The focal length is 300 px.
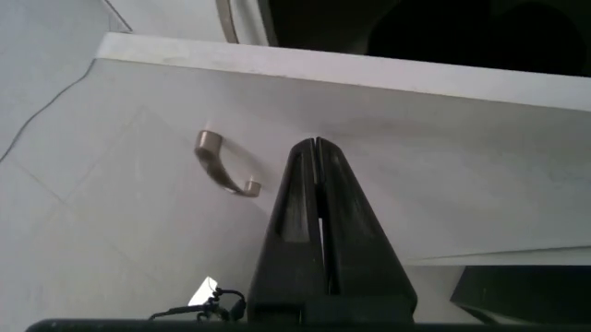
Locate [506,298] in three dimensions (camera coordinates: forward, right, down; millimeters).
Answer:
(653, 471, 296)

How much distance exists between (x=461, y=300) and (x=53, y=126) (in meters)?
1.401

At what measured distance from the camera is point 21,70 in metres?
1.105

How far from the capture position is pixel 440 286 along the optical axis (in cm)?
84.8

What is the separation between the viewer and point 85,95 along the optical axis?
1.033 metres

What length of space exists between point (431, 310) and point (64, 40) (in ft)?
5.071

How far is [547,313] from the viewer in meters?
0.544

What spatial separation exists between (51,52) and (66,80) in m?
0.168

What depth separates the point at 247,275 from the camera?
84.1 cm

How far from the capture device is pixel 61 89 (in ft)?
3.403

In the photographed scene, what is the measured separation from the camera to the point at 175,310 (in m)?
0.821

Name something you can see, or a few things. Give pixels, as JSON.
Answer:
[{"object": "metal handle", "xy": [215, 170]}]

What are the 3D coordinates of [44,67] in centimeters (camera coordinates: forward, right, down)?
(108.6, -90.9, -35.5)

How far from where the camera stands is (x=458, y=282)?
2.773 feet

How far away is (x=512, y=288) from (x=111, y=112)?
123.1 centimetres
